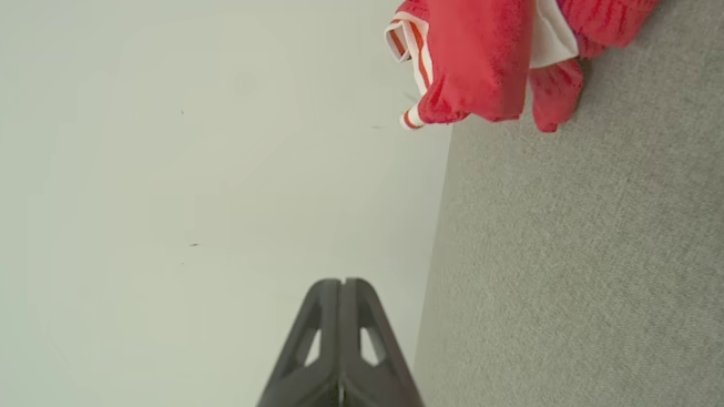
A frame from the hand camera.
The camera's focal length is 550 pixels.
depth at point (703, 288): 0.152 meters
measured depth of point (551, 271): 0.231 meters
point (246, 354) camera depth: 0.686 meters
point (139, 270) depth: 0.620 meters
less depth (point (419, 224) vs point (95, 88)): point (95, 88)
point (17, 280) depth from viewpoint: 0.606 meters
